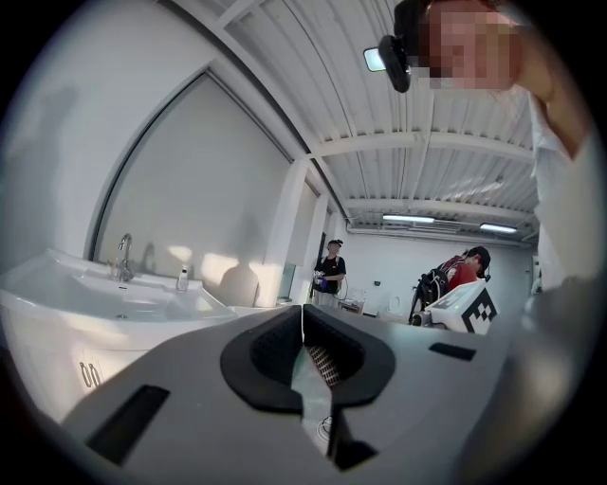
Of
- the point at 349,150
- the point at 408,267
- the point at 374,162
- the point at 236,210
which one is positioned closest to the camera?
the point at 236,210

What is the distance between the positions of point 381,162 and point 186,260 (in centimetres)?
265.3

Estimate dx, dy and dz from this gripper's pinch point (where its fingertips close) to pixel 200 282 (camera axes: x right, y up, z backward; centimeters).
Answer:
(-68.7, -23.4, -71.2)

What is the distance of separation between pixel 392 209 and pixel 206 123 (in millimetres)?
3714

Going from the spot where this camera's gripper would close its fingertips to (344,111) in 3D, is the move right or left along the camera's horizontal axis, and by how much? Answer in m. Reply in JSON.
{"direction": "right", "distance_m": 0.474}

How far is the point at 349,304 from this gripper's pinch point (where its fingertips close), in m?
2.833

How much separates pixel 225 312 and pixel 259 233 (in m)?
0.983

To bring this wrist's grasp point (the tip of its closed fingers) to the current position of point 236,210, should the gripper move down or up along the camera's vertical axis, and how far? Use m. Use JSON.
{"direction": "up", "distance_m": 0.320}

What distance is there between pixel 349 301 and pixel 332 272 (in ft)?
3.689

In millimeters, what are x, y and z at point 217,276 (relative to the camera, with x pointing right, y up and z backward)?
(-713, -306, -1090)

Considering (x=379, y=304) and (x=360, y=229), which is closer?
(x=379, y=304)

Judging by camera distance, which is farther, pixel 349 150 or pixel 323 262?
pixel 323 262

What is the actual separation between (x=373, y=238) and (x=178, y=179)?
14.301 ft

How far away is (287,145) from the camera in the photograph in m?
1.609

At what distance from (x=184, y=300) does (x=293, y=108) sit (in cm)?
196.1

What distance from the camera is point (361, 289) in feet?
11.818

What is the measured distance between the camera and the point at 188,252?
86.9 centimetres

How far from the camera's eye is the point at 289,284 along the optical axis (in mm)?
2347

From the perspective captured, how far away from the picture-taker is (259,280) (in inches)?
60.40

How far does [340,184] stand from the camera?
8.839ft

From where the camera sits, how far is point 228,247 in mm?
1172

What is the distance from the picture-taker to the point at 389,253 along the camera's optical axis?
3.641 m

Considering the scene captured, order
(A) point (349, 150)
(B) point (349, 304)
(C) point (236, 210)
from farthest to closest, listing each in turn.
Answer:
(B) point (349, 304) → (A) point (349, 150) → (C) point (236, 210)

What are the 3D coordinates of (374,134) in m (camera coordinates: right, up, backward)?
(0.879, 1.284, -1.400)

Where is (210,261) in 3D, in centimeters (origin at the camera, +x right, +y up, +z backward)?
(-73.7, -17.6, -102.7)

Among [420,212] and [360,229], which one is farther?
[360,229]

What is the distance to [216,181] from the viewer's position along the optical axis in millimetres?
1009
